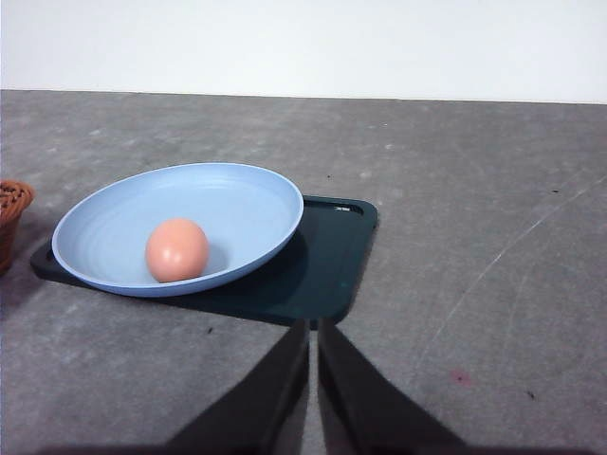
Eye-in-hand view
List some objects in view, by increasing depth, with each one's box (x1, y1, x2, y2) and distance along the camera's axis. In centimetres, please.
1. orange ball: [146, 218, 209, 282], 29.6 cm
2. black tray: [30, 196, 377, 328], 32.4 cm
3. brown wicker basket: [0, 180, 35, 275], 33.1 cm
4. light blue plate: [52, 163, 304, 297], 39.4 cm

